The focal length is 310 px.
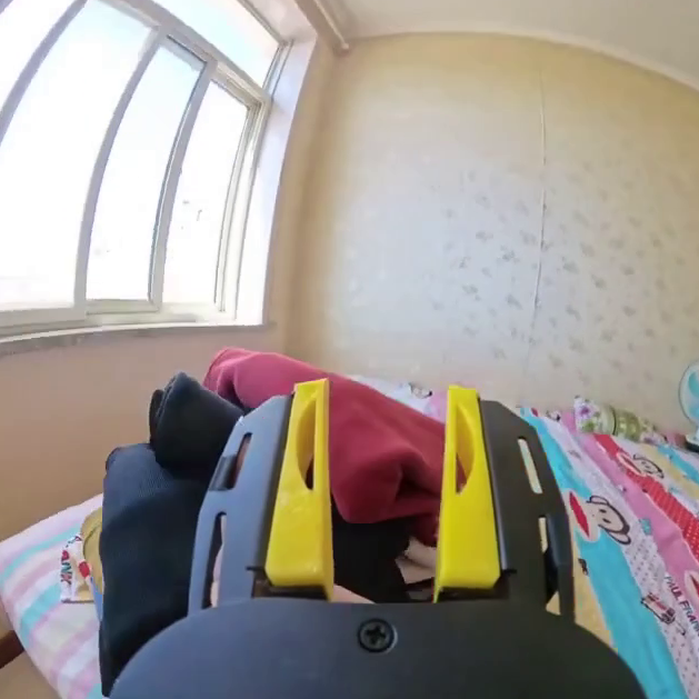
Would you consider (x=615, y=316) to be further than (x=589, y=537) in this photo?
Yes

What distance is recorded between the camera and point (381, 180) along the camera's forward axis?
6.401ft

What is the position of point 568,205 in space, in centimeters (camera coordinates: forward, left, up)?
(150.1, -126.6, 92.4)

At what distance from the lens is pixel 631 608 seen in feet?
0.930

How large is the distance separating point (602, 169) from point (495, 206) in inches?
31.06

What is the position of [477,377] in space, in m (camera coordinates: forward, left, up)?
(1.775, -0.764, -0.156)

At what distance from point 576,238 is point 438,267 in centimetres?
86.8

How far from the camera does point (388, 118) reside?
6.277ft

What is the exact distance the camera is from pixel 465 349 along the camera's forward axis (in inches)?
70.81

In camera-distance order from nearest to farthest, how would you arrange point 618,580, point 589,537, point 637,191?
point 618,580 → point 589,537 → point 637,191

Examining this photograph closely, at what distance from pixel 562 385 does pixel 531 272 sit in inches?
27.32

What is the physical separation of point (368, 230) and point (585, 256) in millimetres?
1358

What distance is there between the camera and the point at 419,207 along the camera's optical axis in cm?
186.4

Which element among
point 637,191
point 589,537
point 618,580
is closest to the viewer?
point 618,580

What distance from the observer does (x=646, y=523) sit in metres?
0.520

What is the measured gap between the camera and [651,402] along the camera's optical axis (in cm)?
132.2

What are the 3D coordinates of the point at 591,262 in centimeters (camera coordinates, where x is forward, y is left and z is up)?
(146.7, -138.9, 56.5)

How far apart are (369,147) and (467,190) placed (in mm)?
760

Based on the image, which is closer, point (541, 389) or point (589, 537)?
point (589, 537)

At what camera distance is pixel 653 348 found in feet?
4.313

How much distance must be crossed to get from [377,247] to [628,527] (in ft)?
6.309

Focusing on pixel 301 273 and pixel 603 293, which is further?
pixel 301 273

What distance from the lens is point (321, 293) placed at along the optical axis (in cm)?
215.6
